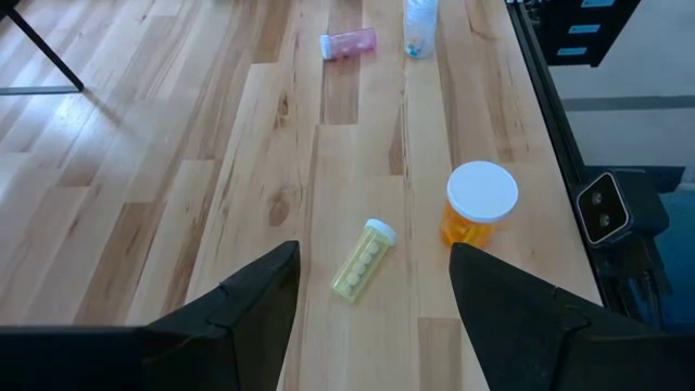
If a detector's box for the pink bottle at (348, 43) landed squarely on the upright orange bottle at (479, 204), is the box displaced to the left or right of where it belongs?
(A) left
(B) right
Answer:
B
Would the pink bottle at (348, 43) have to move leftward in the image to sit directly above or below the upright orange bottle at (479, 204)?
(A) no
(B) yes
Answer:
A
